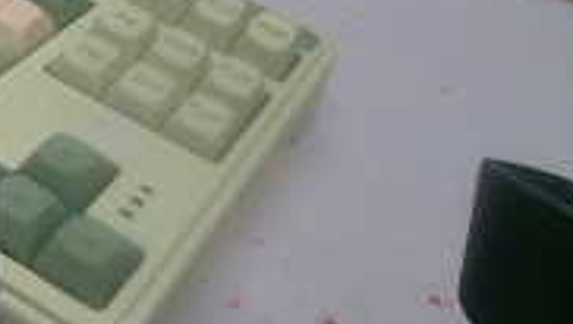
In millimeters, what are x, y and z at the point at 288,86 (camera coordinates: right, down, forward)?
(0, -24, 219)

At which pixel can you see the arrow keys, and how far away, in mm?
[51,202], 150 mm

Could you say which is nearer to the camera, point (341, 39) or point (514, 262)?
point (514, 262)

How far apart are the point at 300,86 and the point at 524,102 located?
14.9cm

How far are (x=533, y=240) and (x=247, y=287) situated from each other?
114 mm

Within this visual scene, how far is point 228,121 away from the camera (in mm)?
190

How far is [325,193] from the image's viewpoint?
23.6 cm

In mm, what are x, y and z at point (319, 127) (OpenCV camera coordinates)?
(11, -13, 262)

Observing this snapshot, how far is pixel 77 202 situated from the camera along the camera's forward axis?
159 mm

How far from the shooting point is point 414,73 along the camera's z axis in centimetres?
31.7

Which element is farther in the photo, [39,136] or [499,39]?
[499,39]

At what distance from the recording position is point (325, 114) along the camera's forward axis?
10.64 inches

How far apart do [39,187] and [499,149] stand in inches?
7.92

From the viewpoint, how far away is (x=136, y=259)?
15.5cm

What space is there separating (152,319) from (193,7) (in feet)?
0.361

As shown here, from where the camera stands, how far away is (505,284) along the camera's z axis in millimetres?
94

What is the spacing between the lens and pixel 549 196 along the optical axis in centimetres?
8.8

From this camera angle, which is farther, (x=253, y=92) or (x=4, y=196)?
(x=253, y=92)
